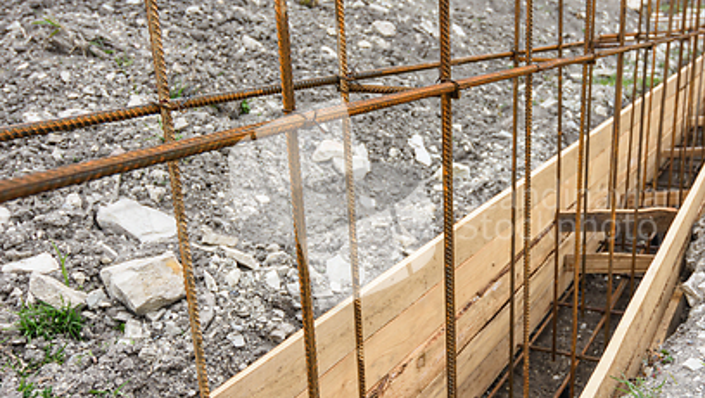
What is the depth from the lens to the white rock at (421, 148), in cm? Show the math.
Opposite edges: (413, 134), (428, 166)
Physical size across the line of sight ≈ 23.2 cm
Size in pixels = √((428 - 413)² + (166 - 134)²) = 35 px
Focal length ≈ 580 px
Distance = focal length · physical size / size in pixels = 580 · 23.2 / 35 = 384.5 cm
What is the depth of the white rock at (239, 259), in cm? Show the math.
Opposite edges: (223, 250), (259, 263)
Physical size across the line of sight ≈ 16.3 cm
Size in pixels = √((259 - 223)² + (263 - 250)²) = 38 px
Distance = focal length · physical size / size in pixels = 580 · 16.3 / 38 = 248.8 cm
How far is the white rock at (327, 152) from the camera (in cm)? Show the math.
Opposite edges: (311, 157), (343, 154)
Physical size across the line of sight ≈ 18.5 cm
Size in pixels = √((343 - 311)² + (157 - 154)²) = 32 px
Distance = focal length · physical size / size in pixels = 580 · 18.5 / 32 = 335.3 cm
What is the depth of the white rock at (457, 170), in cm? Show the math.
Opposite edges: (433, 175), (470, 174)
Physical size across the line of sight ≈ 24.1 cm
Size in pixels = √((470 - 433)² + (175 - 174)²) = 37 px
Distance = focal length · physical size / size in pixels = 580 · 24.1 / 37 = 377.8 cm
